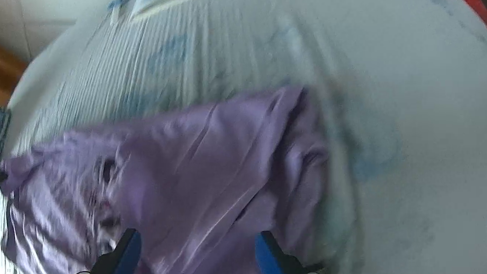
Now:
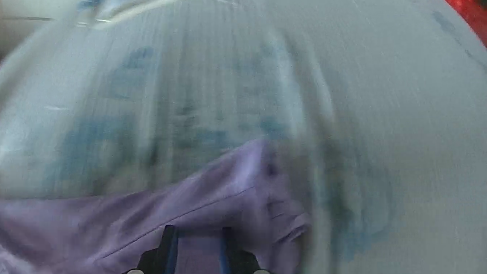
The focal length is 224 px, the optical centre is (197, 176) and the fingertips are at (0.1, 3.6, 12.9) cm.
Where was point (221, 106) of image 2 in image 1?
[247, 72]
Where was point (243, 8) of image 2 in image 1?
out of view
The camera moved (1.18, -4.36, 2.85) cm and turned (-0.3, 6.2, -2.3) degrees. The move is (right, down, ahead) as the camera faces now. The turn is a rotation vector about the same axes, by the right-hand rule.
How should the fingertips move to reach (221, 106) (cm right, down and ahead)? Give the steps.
In image 1: (247, 72)
Lens distortion: too large to triangulate
Estimated depth ≈ 16.6 cm
Right of the camera ≈ 1.9 cm
Down from the camera ≈ -5.4 cm
Offset = (right, down, depth) − fingertips = (1.9, -5.4, 16.6) − (0.1, 3.6, 12.9) = (1.8, -9.0, 3.7) cm
Is that point where the fingertips would close? no
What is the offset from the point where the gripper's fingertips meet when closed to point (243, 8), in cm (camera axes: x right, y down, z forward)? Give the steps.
In image 1: out of view, so can't triangulate
Estimated depth ≈ 19.0 cm
Right of the camera ≈ 5.0 cm
Down from the camera ≈ -18.3 cm
Offset = (right, down, depth) − fingertips = (5.0, -18.3, 19.0) − (0.1, 3.6, 12.9) = (4.9, -21.9, 6.1) cm
Is that point where the fingertips would close? no
